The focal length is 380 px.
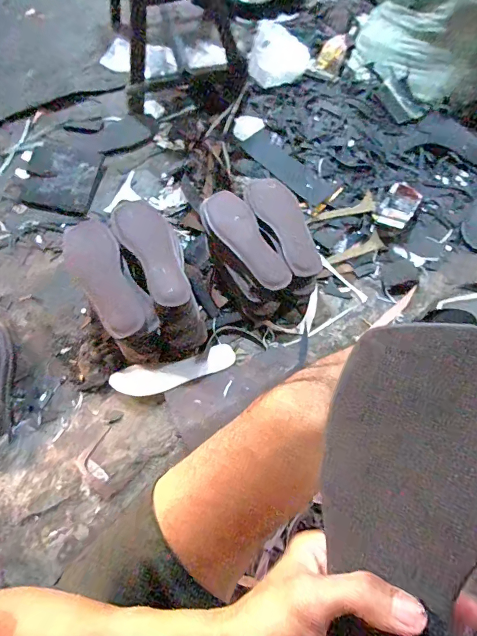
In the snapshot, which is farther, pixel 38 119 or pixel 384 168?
pixel 38 119

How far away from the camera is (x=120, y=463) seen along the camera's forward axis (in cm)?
60.8

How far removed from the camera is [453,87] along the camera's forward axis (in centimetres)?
86.0

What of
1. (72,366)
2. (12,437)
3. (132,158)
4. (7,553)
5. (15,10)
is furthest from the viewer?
(15,10)

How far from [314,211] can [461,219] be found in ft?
1.03

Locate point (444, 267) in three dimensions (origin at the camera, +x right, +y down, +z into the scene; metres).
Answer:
(0.418, -0.102, 0.759)

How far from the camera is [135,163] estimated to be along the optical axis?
3.044 feet

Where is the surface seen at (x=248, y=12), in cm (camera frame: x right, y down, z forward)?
(3.1, -96.0, 116.8)

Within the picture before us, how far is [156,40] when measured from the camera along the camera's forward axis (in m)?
1.05

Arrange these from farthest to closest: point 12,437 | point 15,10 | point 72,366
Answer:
point 15,10 → point 72,366 → point 12,437

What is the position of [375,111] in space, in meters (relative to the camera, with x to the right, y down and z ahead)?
(0.335, -0.506, 0.913)

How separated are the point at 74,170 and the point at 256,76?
1.696 feet

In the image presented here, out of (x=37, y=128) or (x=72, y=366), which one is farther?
(x=37, y=128)

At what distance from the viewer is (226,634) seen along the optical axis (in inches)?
8.76

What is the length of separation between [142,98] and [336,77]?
54.0 centimetres

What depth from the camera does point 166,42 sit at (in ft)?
3.49

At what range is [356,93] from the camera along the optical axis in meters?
0.96

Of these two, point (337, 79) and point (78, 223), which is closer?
point (78, 223)

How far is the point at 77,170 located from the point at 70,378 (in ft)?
1.68

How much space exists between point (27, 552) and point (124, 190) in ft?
2.40

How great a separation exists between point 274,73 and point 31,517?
1084 millimetres

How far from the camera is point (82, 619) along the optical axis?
26.1 cm

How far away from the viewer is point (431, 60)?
87.8 centimetres
